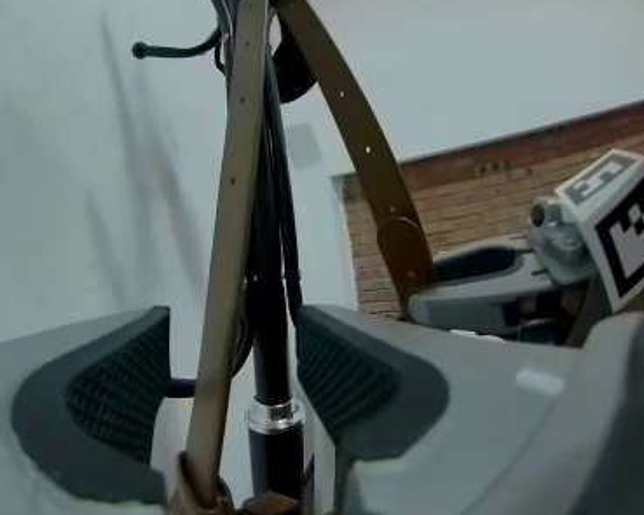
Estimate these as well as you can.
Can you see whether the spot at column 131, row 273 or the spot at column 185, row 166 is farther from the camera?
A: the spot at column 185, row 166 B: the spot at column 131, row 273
A
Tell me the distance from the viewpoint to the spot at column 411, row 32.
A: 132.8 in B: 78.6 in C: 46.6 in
C
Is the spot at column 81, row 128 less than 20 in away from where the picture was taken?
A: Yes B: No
A
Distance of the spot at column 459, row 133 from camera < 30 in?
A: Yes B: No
B
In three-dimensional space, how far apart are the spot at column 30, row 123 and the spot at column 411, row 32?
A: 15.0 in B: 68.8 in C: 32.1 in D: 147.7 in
B
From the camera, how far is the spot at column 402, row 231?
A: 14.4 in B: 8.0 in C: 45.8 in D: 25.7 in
B
